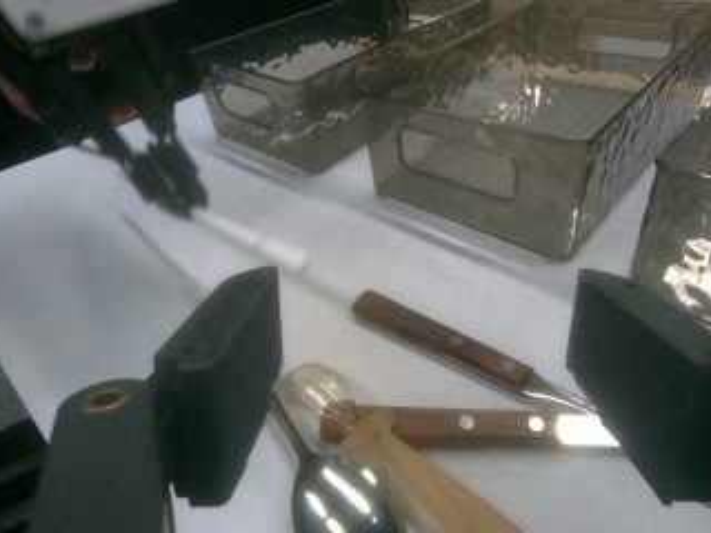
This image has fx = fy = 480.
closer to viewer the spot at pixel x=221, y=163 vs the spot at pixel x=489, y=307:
the spot at pixel x=489, y=307
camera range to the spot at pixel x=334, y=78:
36.2 cm
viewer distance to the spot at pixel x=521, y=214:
26.9 cm
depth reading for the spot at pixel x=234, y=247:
33.2 cm
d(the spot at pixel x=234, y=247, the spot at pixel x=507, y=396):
20.4 cm
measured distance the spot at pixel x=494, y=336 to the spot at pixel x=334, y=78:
23.0 cm
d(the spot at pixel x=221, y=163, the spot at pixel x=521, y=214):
27.3 cm
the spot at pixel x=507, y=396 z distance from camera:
21.3 cm
